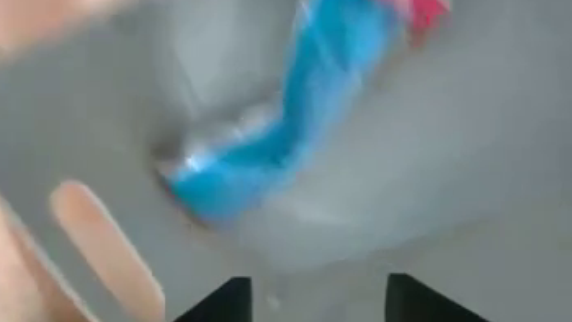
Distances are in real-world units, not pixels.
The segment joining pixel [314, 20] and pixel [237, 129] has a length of 4.9 cm.
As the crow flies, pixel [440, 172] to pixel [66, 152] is 13.3 cm.
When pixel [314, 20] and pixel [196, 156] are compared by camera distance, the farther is pixel [196, 156].
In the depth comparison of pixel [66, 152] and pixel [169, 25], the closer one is pixel [66, 152].
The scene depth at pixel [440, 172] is 20.2 cm.
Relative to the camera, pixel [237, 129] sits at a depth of 18.8 cm.
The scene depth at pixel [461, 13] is 17.8 cm.
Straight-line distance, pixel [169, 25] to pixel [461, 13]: 10.2 cm.
